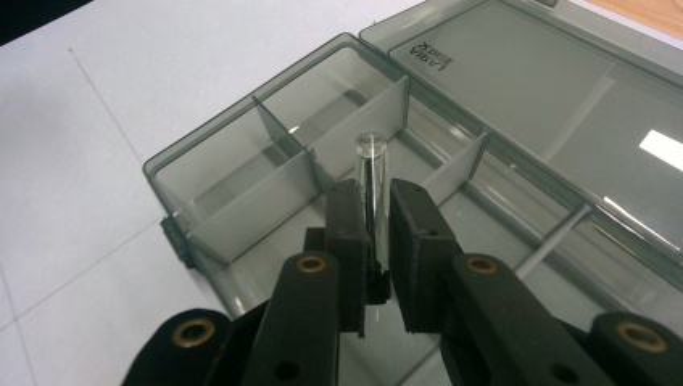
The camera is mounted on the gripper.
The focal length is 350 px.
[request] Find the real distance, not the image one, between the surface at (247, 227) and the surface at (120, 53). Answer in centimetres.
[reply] 20.9 centimetres
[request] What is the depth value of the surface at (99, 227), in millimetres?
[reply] 201 millimetres
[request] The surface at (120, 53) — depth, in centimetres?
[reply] 27.3 centimetres
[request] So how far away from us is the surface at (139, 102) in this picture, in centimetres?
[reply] 24.5 centimetres
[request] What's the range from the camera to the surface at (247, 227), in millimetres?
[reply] 168 millimetres
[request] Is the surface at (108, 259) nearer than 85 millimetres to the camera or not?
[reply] no
